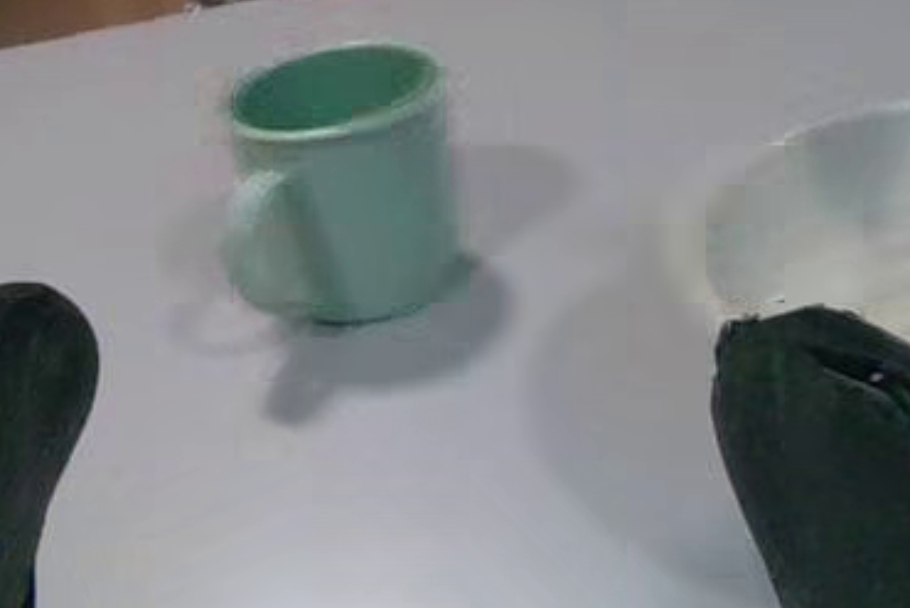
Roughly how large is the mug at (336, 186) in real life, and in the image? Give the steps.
Real size ≈ 10.1 cm
Opposite edges: (321, 50), (351, 322)
Size in the image = √((351 − 321)² + (322 − 50)²) = 274 px
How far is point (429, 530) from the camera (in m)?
0.276
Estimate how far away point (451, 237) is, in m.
0.364
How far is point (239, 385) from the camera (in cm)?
34.6
